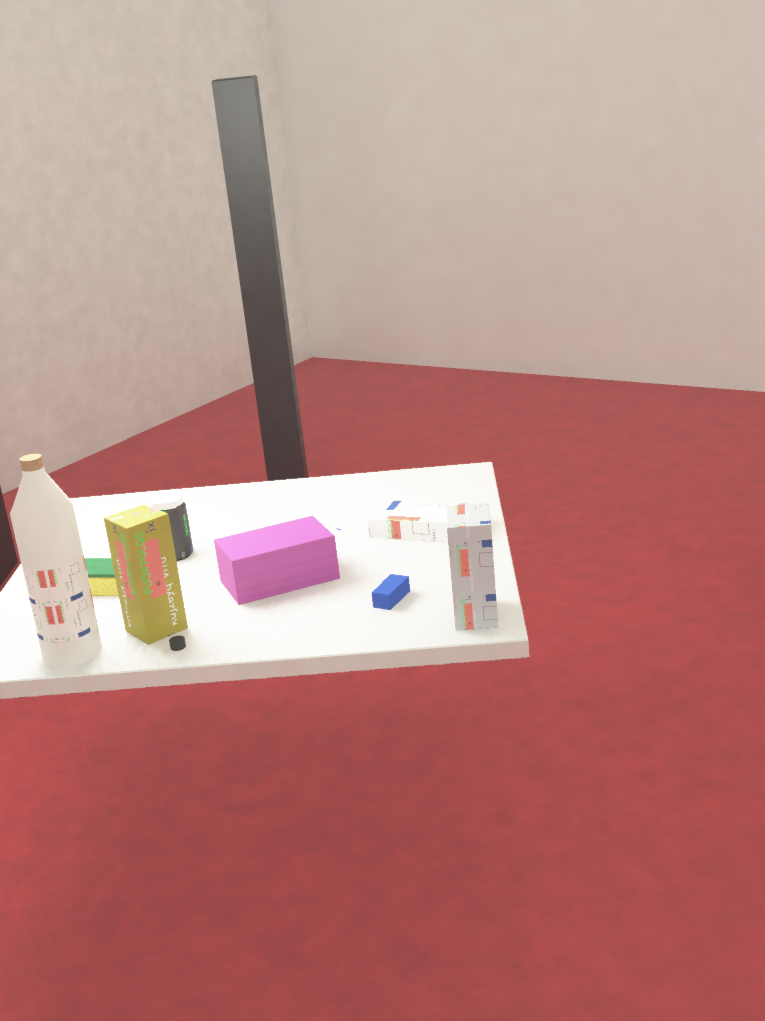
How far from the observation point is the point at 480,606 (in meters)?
1.770

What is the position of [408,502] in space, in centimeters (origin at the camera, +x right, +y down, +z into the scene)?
(4.7, -1.5, 218.1)

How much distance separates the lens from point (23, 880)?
92.07 inches

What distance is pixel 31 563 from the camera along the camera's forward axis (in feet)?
5.720

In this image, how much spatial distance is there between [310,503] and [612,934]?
931mm

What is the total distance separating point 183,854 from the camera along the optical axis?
2.365 meters

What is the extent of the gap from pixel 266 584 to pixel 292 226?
395.3 cm

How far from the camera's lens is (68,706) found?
9.677 ft

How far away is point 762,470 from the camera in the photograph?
3.940m

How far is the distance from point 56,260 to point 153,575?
301.6cm

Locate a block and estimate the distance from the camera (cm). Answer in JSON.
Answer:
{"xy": [390, 591], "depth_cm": 187.0}

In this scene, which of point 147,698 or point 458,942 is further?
point 147,698

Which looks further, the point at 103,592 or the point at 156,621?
the point at 103,592

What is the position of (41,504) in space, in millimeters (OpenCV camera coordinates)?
(-477, -9, 1719)

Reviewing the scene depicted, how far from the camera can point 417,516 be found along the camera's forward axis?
2.112 m

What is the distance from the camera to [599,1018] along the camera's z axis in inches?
74.15

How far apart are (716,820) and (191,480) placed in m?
2.557

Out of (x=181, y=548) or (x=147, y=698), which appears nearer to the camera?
(x=181, y=548)
